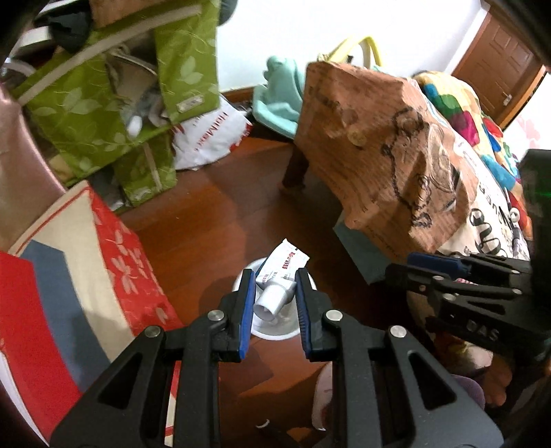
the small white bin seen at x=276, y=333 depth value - 42.1 centimetres
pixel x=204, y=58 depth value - 30.5 centimetres
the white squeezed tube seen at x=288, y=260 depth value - 13.4 centimetres
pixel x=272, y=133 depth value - 87.9 centimetres
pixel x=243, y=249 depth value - 64.5 centimetres
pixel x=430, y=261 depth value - 14.3 centimetres
